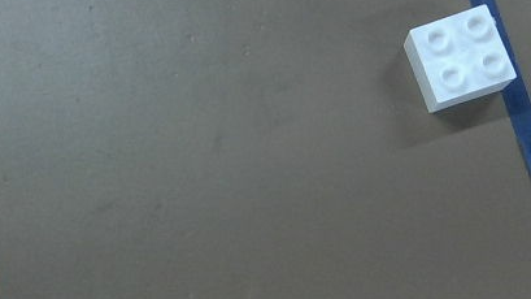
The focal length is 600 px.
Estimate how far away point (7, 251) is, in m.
0.264
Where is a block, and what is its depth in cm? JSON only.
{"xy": [457, 55], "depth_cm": 23.6}
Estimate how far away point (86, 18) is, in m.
0.278
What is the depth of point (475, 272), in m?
0.241
